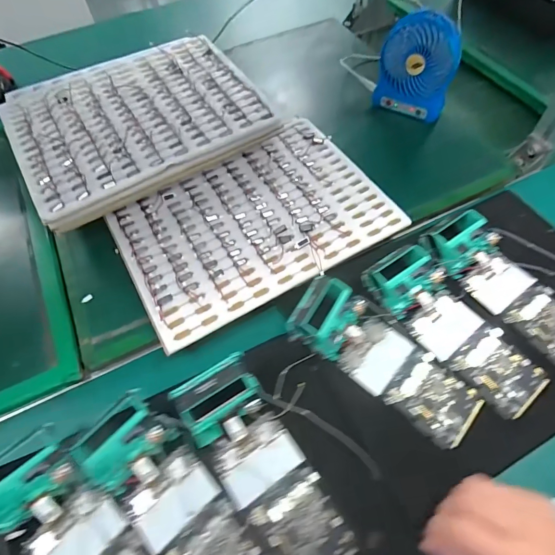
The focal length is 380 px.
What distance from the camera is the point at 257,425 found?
0.354 meters

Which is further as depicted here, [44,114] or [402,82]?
[402,82]

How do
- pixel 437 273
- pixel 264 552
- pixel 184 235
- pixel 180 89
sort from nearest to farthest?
pixel 264 552 < pixel 437 273 < pixel 184 235 < pixel 180 89

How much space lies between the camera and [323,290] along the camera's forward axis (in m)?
0.384

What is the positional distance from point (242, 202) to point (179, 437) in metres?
0.278

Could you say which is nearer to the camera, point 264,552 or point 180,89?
point 264,552

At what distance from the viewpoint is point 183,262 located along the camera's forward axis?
1.405 ft

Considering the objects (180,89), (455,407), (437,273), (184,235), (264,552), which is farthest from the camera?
(180,89)

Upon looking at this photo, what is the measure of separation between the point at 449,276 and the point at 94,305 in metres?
0.408

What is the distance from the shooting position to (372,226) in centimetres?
45.1

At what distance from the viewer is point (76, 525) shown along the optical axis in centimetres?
31.9

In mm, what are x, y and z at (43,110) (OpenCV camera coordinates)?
(-305, -217, 490)

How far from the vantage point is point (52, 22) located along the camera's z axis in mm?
1045

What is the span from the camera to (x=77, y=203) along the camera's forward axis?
42.4cm

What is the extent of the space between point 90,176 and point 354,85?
16.74 inches

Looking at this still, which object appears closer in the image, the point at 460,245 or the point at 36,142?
the point at 460,245

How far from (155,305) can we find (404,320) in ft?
0.875

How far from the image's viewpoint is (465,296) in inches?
16.65

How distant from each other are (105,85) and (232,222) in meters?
0.273

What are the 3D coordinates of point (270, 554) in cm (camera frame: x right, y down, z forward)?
(-0.6, 22.7, 30.7)

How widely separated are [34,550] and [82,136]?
432 mm

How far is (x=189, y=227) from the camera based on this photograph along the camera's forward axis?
17.98 inches

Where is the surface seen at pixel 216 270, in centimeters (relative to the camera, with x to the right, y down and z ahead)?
(-6.9, -0.8, 42.4)
